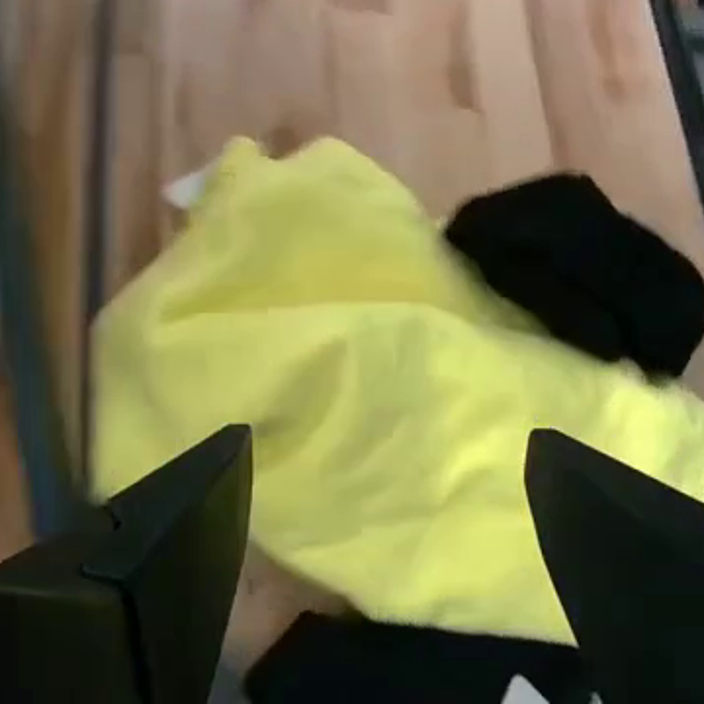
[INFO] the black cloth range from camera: 28 cm
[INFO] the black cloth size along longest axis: 12 cm
